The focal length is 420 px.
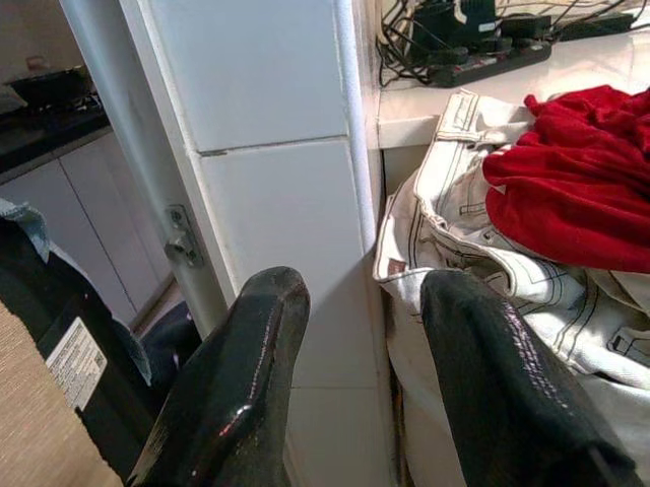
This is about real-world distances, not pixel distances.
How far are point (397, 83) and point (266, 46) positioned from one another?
45.7cm

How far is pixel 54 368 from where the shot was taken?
0.26m

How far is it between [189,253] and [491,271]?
0.24 meters

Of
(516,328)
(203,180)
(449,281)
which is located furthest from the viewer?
(203,180)

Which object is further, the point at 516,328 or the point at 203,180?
the point at 203,180

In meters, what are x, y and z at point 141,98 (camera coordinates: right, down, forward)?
(-0.132, -0.105, 0.286)

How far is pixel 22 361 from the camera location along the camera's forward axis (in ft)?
0.75

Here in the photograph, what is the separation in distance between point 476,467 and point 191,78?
292mm

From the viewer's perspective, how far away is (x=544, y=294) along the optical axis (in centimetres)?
24.8

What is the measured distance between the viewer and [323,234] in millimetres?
347

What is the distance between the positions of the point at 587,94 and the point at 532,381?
42.0cm

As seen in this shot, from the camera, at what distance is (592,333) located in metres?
0.23

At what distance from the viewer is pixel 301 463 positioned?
53.1 cm

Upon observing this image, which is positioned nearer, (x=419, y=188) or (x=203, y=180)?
(x=203, y=180)

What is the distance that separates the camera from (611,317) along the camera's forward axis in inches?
9.48

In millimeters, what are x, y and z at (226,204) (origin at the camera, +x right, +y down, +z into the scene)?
(-84, -36, 338)

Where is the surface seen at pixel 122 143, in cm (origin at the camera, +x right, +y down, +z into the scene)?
(-15.4, -7.8, 30.4)

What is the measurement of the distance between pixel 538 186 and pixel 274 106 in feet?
0.61

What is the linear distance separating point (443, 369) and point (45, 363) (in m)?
0.25

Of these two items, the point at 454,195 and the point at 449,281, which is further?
the point at 454,195

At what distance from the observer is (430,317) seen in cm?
9.7

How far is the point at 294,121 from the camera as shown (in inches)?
11.67

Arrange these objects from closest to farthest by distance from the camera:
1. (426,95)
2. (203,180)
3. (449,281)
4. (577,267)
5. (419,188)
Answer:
(449,281) → (577,267) → (203,180) → (419,188) → (426,95)
